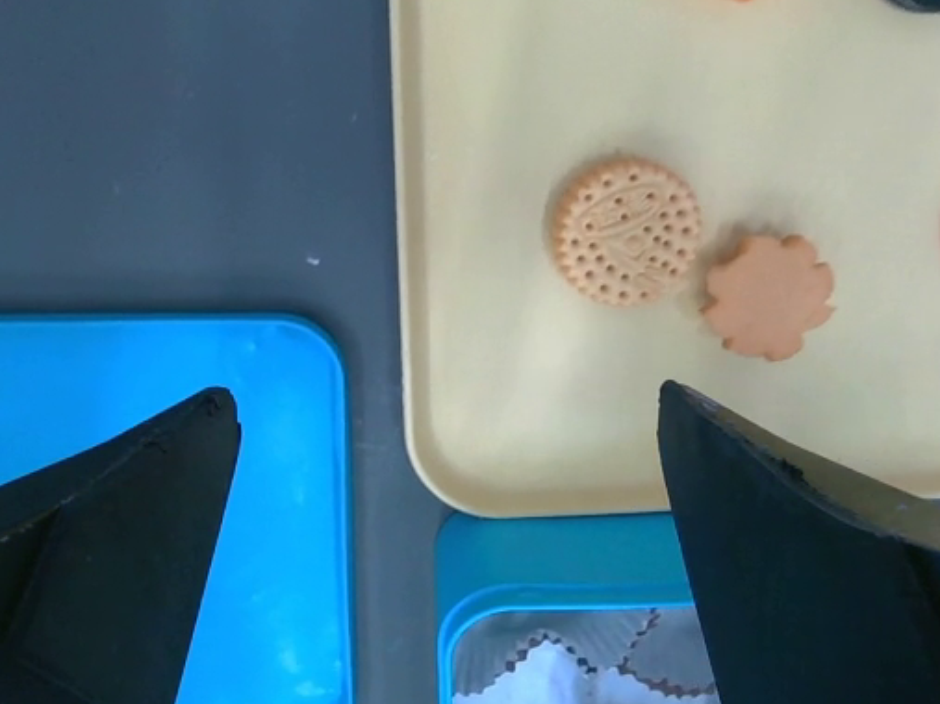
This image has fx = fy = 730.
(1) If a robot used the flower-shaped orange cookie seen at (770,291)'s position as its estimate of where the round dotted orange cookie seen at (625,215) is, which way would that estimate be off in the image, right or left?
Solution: Right
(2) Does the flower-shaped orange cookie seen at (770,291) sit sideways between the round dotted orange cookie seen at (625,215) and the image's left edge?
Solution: No
